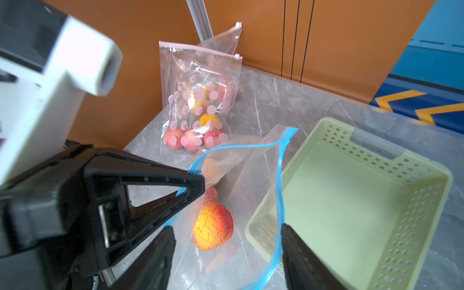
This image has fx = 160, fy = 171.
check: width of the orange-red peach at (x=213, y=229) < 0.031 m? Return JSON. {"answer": false}
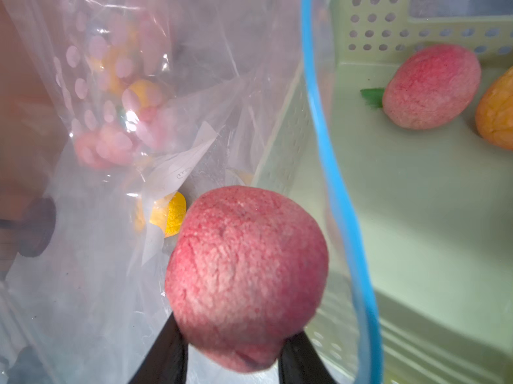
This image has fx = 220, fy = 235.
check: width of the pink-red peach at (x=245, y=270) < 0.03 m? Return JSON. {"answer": false}
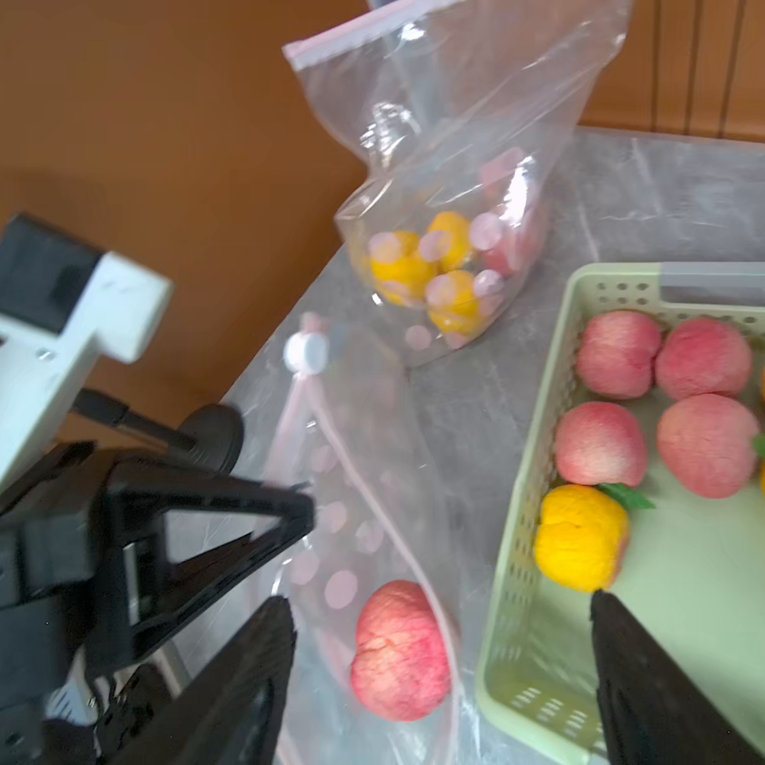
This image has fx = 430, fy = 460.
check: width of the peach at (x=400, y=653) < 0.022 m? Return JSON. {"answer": false}
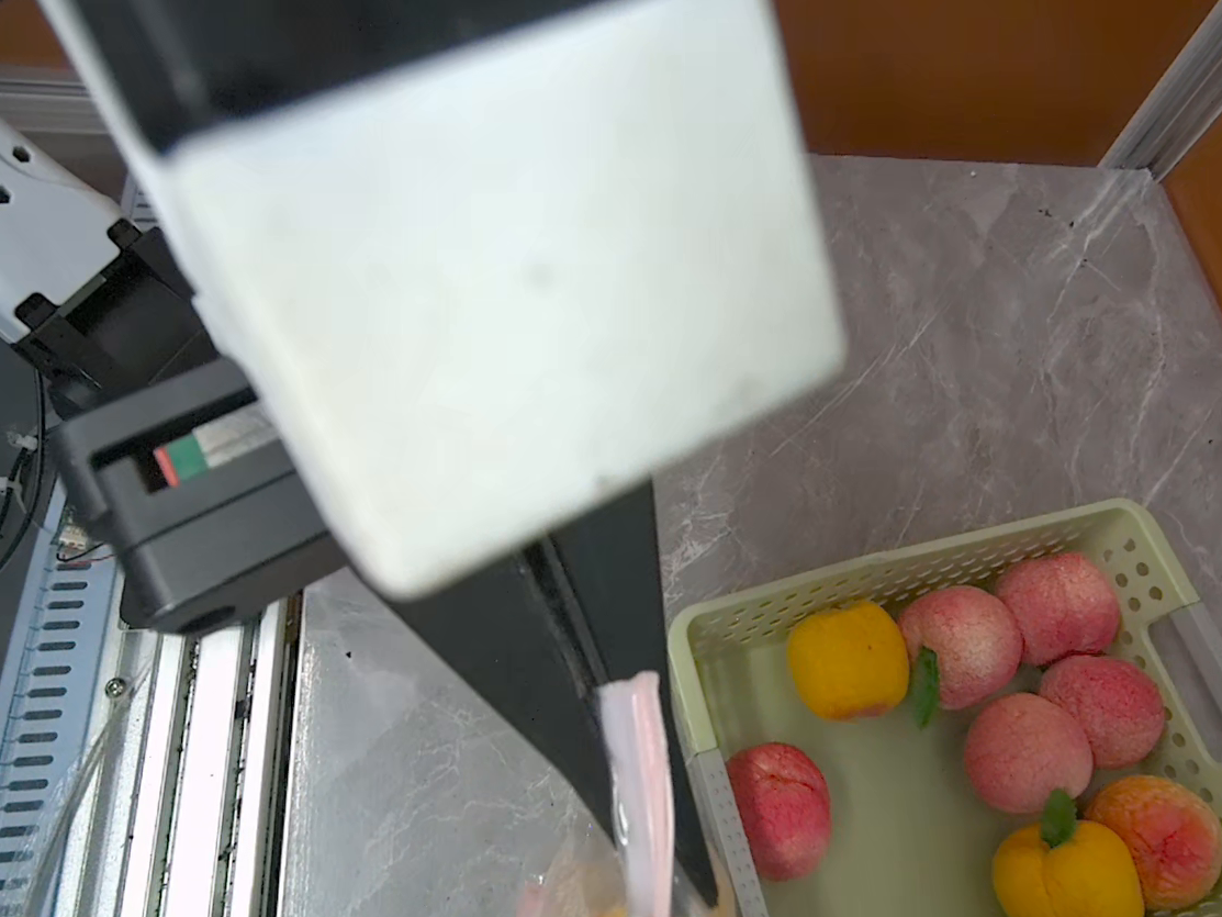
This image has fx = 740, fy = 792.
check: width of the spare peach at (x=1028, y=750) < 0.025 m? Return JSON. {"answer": false}
